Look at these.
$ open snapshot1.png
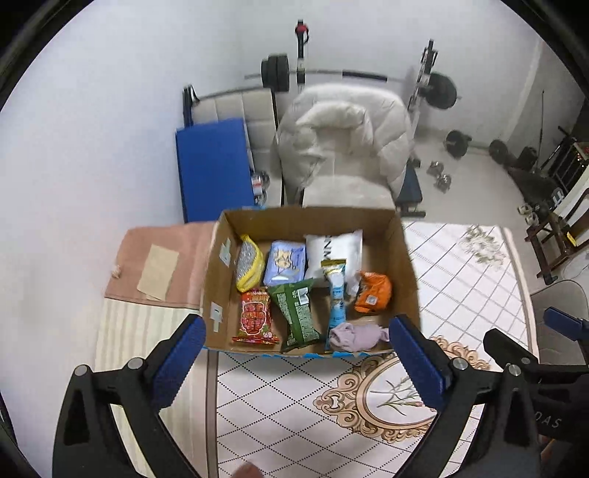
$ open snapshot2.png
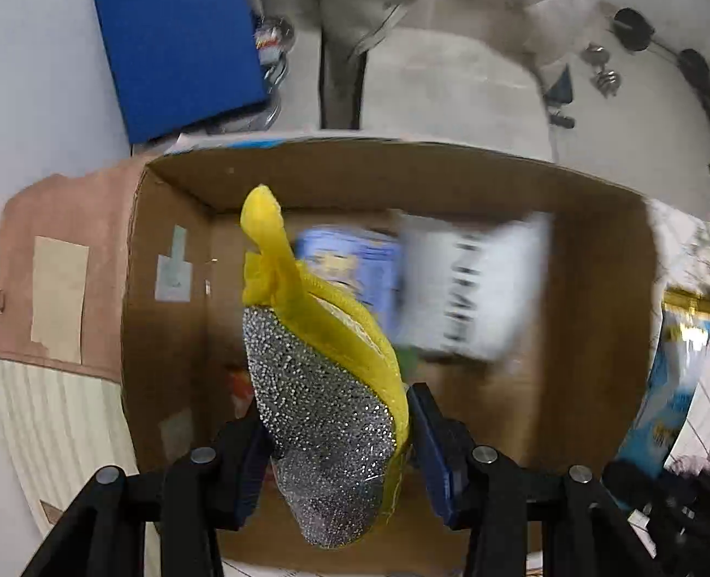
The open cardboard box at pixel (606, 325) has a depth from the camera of 0.20 m.
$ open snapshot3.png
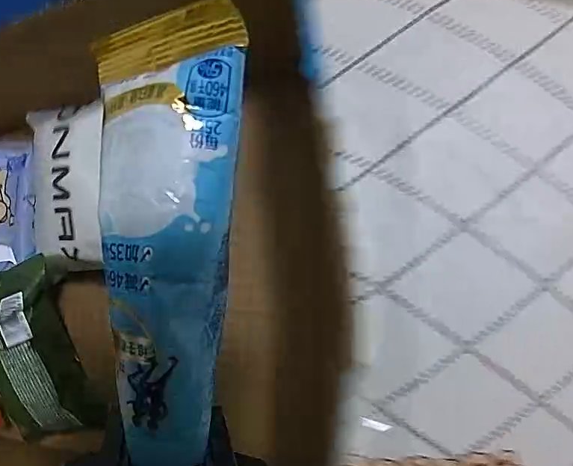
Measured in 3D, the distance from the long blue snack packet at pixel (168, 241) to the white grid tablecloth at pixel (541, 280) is 0.26 m.
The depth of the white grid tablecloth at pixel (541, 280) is 0.26 m.
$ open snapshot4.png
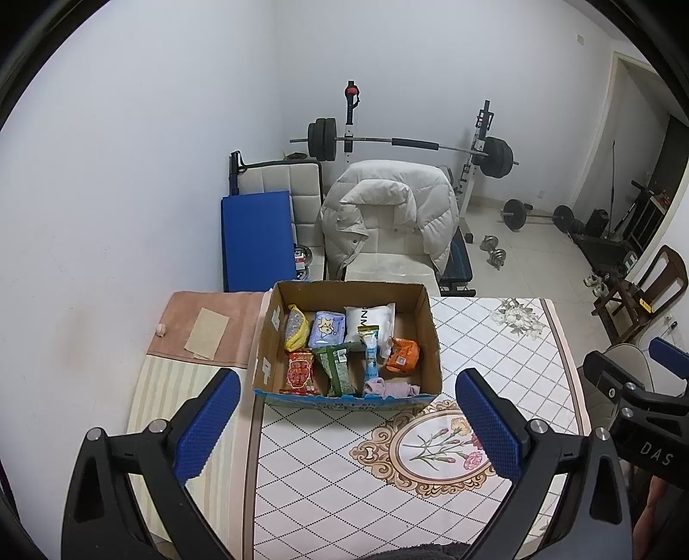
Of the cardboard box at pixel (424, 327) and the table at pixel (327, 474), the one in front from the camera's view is the table.
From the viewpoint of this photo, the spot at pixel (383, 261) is 1.14 m away.
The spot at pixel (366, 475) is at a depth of 0.40 m.
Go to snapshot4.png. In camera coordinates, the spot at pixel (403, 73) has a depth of 1.34 m.
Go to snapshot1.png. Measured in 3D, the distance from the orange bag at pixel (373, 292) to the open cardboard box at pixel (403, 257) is 0.08 m.
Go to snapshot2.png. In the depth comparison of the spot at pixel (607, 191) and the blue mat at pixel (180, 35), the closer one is the spot at pixel (607, 191).
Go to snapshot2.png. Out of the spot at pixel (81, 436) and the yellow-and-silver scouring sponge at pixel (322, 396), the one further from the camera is the spot at pixel (81, 436).
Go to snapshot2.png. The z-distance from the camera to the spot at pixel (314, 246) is 0.22 m.
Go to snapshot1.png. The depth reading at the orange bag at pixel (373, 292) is 0.36 m.
